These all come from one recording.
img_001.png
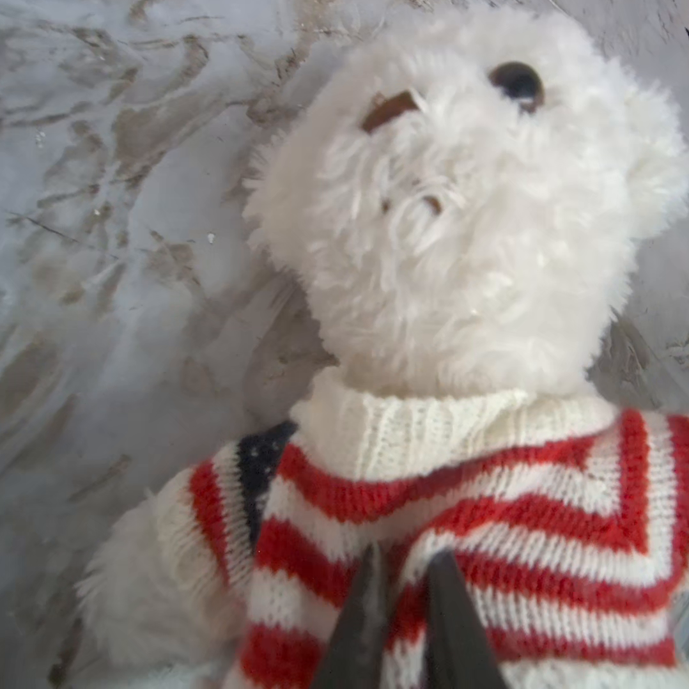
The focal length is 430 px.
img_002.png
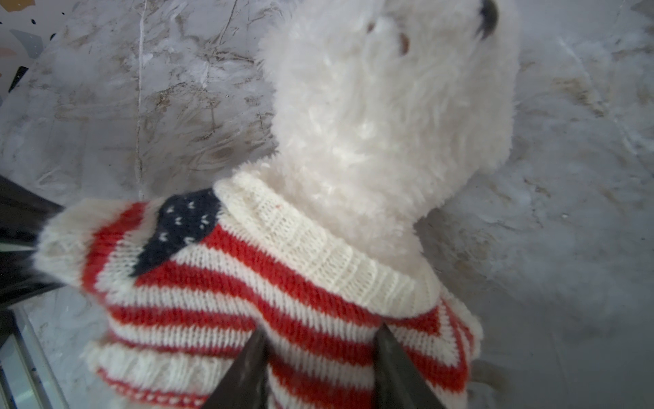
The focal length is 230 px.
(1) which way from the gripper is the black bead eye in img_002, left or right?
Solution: right
